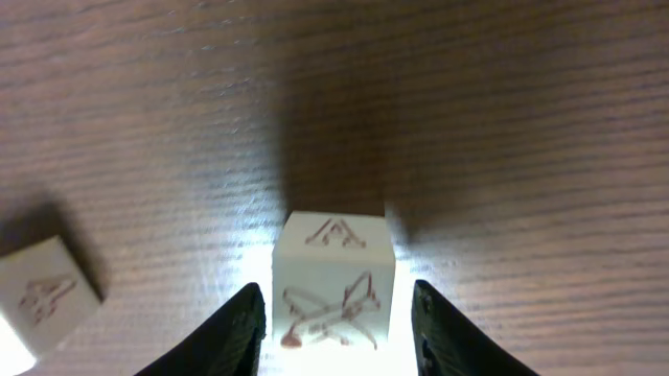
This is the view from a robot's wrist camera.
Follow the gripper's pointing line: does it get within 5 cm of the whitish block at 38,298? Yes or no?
no
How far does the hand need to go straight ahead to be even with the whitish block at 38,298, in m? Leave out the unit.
0.008
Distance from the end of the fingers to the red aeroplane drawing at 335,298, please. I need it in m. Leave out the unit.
0.014
